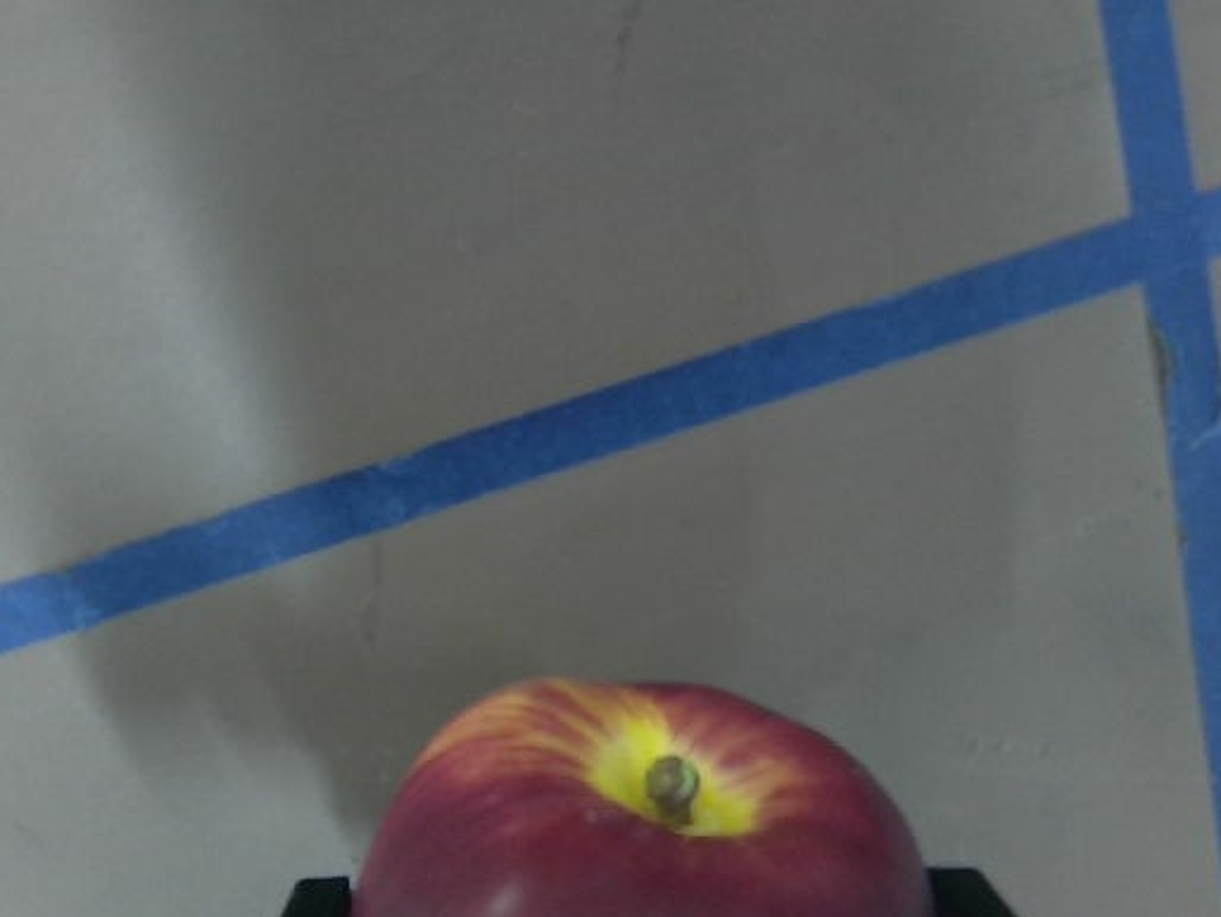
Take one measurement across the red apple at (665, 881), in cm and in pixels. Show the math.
Actual span ≈ 7.1 cm
Edge pixels: (359, 881), (925, 881)
Span in pixels = 925 - 359 = 566 px
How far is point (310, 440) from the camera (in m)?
0.155
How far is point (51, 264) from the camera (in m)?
0.145
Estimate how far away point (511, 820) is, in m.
0.127
